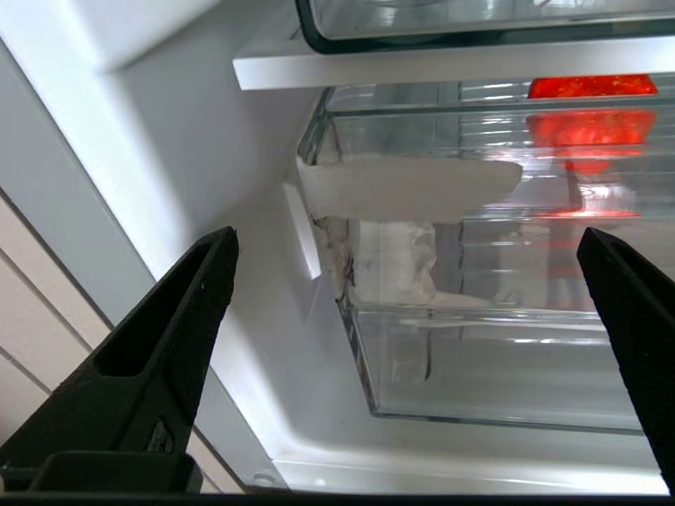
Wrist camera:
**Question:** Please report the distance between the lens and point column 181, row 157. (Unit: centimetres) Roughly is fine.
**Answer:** about 13 centimetres

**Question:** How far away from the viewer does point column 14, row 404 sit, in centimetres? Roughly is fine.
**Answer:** about 32 centimetres

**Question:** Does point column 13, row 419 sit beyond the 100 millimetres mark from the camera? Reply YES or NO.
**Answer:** YES

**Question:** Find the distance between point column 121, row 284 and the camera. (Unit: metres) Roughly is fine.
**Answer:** about 0.16 metres

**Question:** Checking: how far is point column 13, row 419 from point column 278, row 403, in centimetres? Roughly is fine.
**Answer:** about 25 centimetres

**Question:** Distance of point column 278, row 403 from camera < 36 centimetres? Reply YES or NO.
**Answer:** YES

